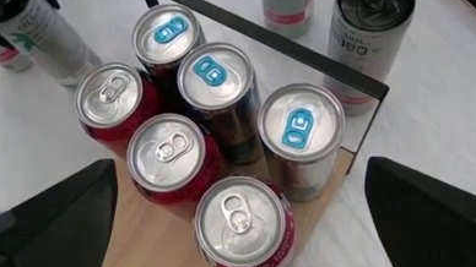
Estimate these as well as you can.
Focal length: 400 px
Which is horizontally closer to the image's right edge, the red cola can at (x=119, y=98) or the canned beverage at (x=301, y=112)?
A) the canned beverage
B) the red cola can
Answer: A)
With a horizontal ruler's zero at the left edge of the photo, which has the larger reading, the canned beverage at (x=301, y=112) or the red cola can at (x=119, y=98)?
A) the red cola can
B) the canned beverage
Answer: B)
